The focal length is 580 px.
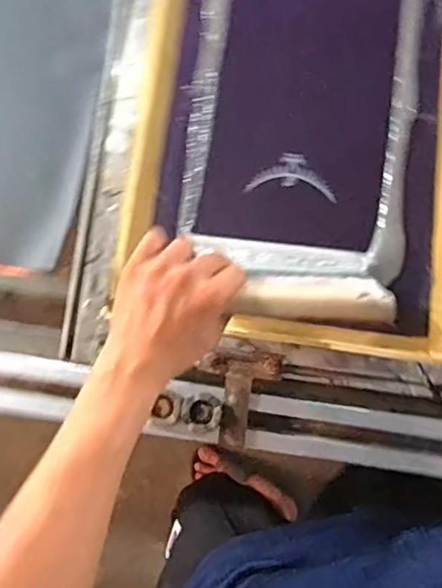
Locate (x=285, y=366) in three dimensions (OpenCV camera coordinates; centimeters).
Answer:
(6.4, 6.8, 58.3)

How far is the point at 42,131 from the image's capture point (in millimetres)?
666

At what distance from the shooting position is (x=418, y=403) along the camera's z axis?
1.907 ft

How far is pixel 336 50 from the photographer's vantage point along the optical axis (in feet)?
2.030

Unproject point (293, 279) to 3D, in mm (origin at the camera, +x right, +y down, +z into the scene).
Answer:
(64, -15, 515)

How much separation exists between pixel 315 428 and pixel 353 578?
0.513 feet

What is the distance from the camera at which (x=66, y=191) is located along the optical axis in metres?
0.651

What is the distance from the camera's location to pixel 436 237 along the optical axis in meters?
0.604

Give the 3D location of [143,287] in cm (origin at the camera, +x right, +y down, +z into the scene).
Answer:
(-5.9, -0.7, 44.0)

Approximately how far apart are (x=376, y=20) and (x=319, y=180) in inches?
7.38

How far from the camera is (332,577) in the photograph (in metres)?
0.468

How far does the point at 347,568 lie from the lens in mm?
481

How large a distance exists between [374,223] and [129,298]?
290 mm

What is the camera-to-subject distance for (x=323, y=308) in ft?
1.544

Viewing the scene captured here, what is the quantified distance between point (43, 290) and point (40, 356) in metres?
0.069

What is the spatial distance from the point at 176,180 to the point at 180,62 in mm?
129

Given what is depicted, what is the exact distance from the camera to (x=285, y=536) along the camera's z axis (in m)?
0.589

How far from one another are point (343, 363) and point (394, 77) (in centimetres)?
31.0
